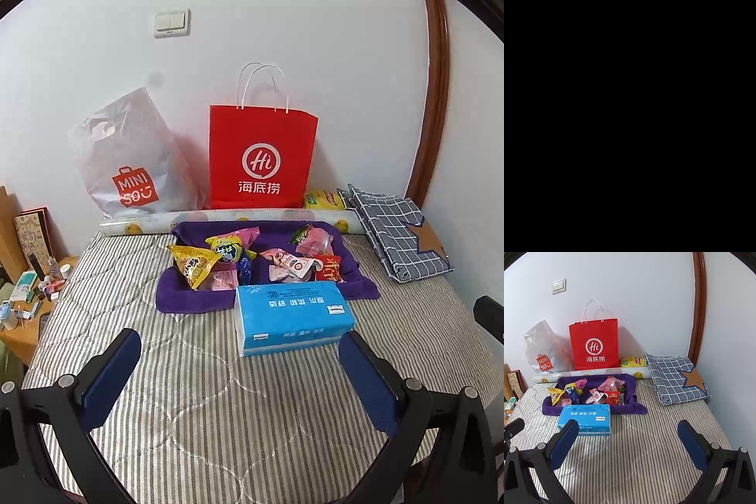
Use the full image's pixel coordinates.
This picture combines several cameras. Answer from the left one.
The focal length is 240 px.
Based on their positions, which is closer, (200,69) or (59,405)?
(59,405)

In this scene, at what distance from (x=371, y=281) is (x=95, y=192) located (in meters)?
0.625

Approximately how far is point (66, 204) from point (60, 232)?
123 mm

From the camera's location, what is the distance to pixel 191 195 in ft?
1.768

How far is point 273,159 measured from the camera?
0.503 meters

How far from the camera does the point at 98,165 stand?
40.9 cm

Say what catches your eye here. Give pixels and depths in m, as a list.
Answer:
- purple towel (193, 301): 0.342 m
- paper roll (142, 225): 0.487 m
- blue-yellow packet (225, 250): 0.406 m
- blue tissue pack (293, 316): 0.294 m
- yellow triangular packet (195, 266): 0.363 m
- grey plastic bag (127, 159): 0.411 m

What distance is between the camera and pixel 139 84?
44.3 cm

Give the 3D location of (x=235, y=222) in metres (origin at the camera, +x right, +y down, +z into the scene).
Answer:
(-0.035, -0.064, 0.516)

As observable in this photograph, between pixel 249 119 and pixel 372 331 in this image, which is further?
pixel 249 119

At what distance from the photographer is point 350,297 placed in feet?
1.315

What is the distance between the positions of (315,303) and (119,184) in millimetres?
462

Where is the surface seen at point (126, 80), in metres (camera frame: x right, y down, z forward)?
(-0.308, -0.444, 0.425)

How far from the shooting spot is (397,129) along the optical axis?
0.588 m

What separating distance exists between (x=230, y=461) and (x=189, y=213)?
462mm

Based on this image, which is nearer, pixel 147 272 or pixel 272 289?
pixel 272 289

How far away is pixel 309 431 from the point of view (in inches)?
8.67

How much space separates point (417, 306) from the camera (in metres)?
0.402
